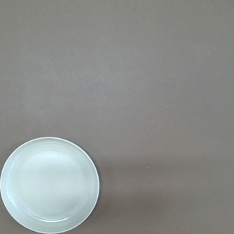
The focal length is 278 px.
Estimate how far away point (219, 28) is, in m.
0.53
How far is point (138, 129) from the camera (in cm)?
56.1
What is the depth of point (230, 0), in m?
0.53
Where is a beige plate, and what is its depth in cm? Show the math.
Position in the image: (49, 185)
Endpoints: (0, 185), (99, 185)
Span in the image = 99 - 0 = 99 px
Physical span ≈ 20.0 cm
Distance from the camera = focal length * physical span / span in the image = 278 * 20.0 / 99 = 56.2 cm
